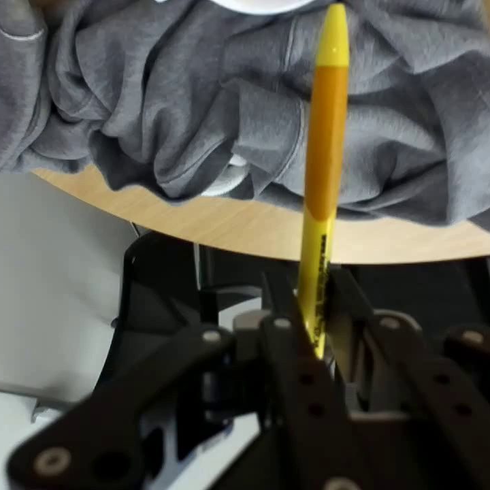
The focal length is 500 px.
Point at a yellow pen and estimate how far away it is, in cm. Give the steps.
Location: (327, 129)
Edge pixels: (304, 180), (339, 183)
Span in pixels = sqrt((339 - 304)**2 + (183 - 180)**2) = 35 px
Actual span ~ 1.0 cm
Depth = focal length * actual span / span in pixels = 500 * 1.0 / 35 = 14.3 cm
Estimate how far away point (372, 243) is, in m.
0.693
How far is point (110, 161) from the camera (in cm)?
45.7
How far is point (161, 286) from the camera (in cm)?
158.4
